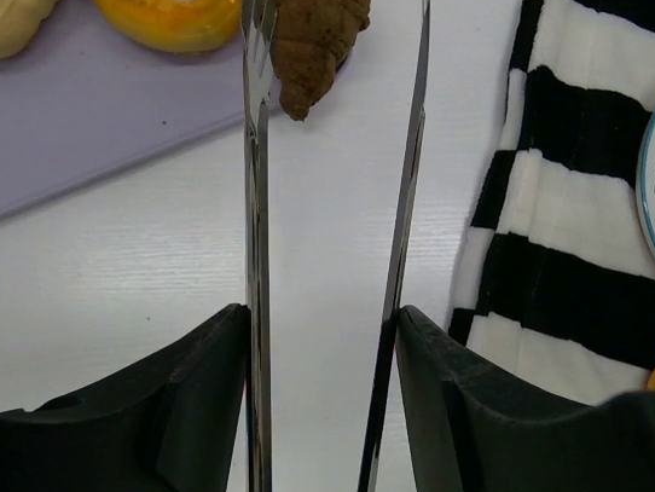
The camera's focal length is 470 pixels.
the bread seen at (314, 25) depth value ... 26.0 centimeters.
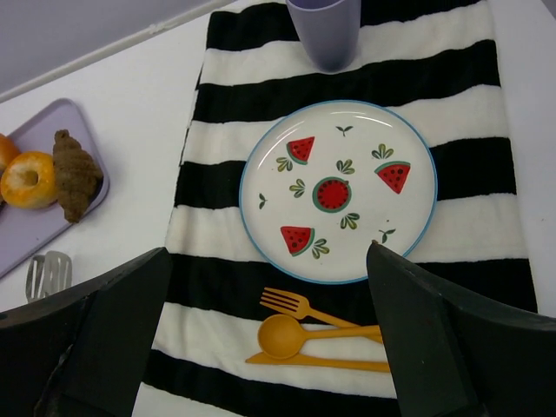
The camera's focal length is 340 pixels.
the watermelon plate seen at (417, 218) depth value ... 32.9 centimeters.
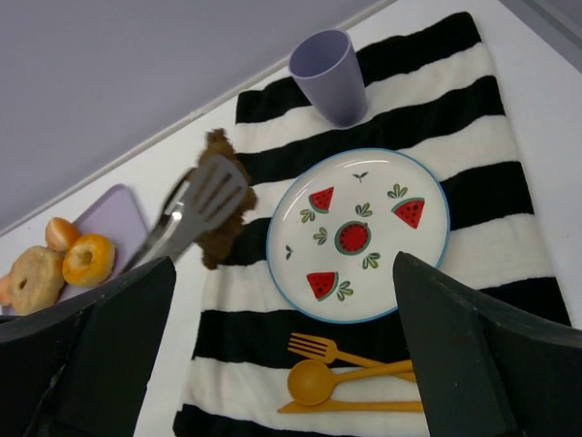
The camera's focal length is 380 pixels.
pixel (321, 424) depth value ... 34.5 centimeters.
